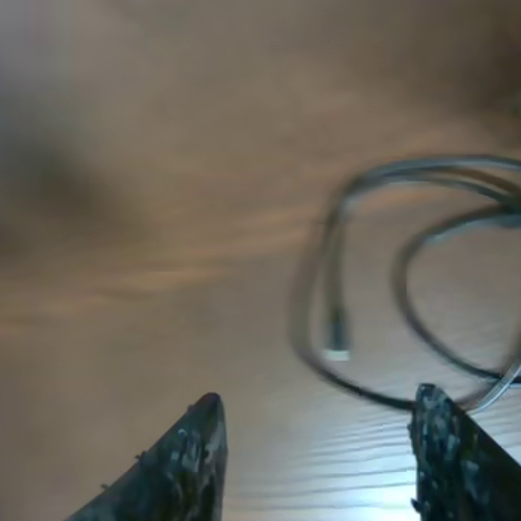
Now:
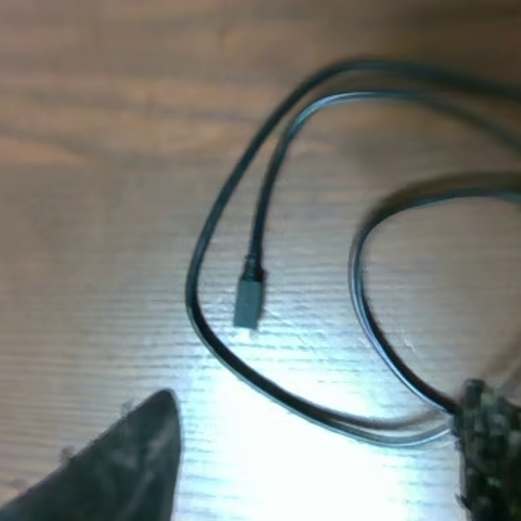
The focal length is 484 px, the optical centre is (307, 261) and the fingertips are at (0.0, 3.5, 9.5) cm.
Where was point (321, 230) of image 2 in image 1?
[375, 276]
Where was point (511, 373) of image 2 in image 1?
out of view
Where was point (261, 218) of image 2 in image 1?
[336, 278]
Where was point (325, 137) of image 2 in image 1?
[365, 217]
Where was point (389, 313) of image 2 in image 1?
[435, 320]
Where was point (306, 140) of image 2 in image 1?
[354, 222]
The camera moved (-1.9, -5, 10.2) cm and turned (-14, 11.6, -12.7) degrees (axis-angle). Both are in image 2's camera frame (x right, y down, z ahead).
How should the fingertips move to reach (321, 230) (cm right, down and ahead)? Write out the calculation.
In image 1: (375, 276)
Lens distortion: small
Without the rotation = (375, 276) rotated by (14, -11.6, 12.7) degrees = (286, 161)
Parallax in y = 161 − 230 = -69 px
Pixels from centre = 161 − 261 = -100 px
Depth = (focal length × move down − pixels from centre × move ahead) / parallax = (484 × (-5) − (-100) × 10.2) / (-69) = (-2420 − (-1020)) / (-69) = -1400 / (-69) = 20.3 cm
Right of the camera = (x − centre x) × depth / focal length = (321 − 307) × 20.3 / 484 = 0.6 cm
Down from the camera = (y − centre y) × depth / focal length = (230 − 261) × 20.3 / 484 = -1.3 cm
Offset = (right, down, depth) − fingertips = (0.6, -1.3, 20.3) − (0.0, 3.5, 9.5) = (0.6, -4.8, 10.8) cm
Between the fingers? no
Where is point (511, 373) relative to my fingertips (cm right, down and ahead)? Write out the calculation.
In image 1: out of view, so can't triangulate
Depth ≈ 19.7 cm
Right of the camera = (x − centre x) × depth / focal length = (511 − 307) × 19.7 / 484 = 8.3 cm
Down from the camera = (y − centre y) × depth / focal length = (373 − 261) × 19.7 / 484 = 4.6 cm
Offset = (right, down, depth) − fingertips = (8.3, 4.6, 19.7) − (0.0, 3.5, 9.5) = (8.3, 1.1, 10.2) cm
Between the fingers? no
